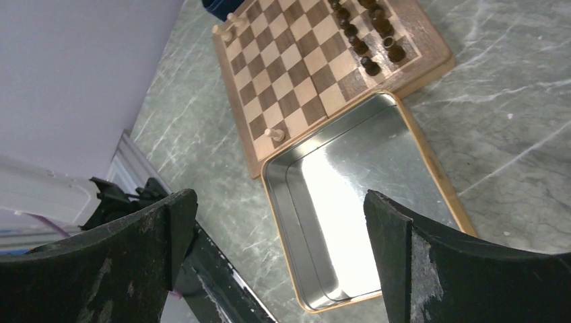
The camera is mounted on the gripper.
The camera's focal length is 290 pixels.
How much farther forward along the tool axis is the board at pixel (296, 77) than the fingertips? Give it in cm.

25.7 cm.

Left or right of the gripper: the board?

Right.

